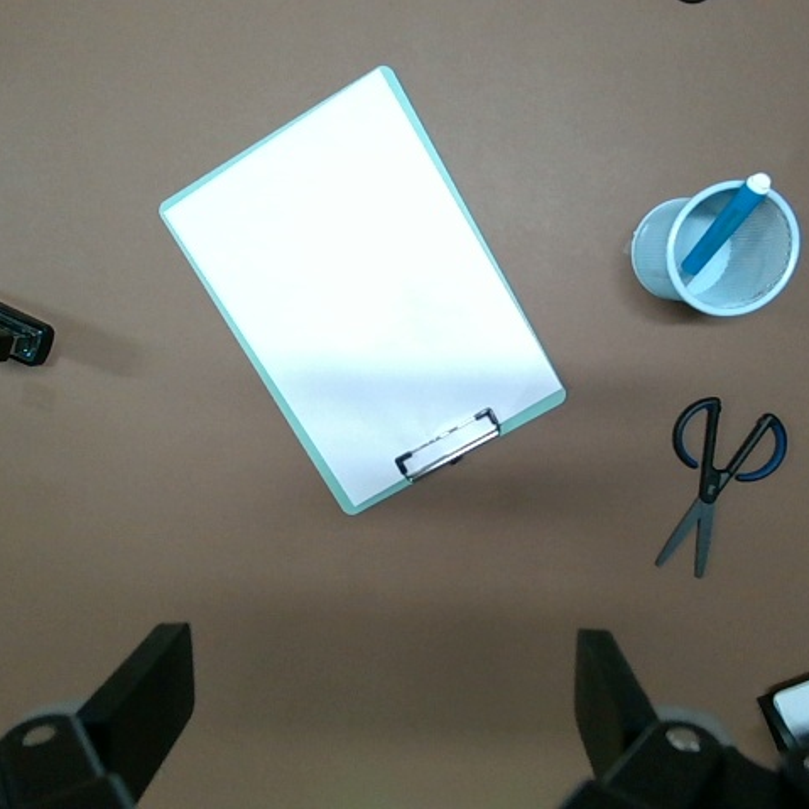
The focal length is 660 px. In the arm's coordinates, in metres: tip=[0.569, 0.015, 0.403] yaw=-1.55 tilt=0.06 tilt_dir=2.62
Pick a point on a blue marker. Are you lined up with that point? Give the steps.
Blue marker: at (754, 191)
Spot straight below the gripper: (431, 396)
Error right in the image ≈ 0.211 m
Error up in the image ≈ 0.149 m
Image right, in the arm's axes = (cos(yaw), sin(yaw)) = (cos(-1.55), sin(-1.55)) = (0.021, -1.000)
Image up, in the arm's axes = (-sin(yaw), cos(yaw)) = (1.000, 0.021)
Move = error right · image right + error up · image up = 0.211 · (0.021, -1.000) + 0.149 · (1.000, 0.021) = (0.153, -0.208) m
Goal = tip + move = (0.569, 0.015) + (0.153, -0.208) = (0.722, -0.193) m
Distance to move = √(0.153² + (-0.208)²) = 0.258 m
Lined up (within 0.02 m)? 0.258 ≥ 0.02, so no
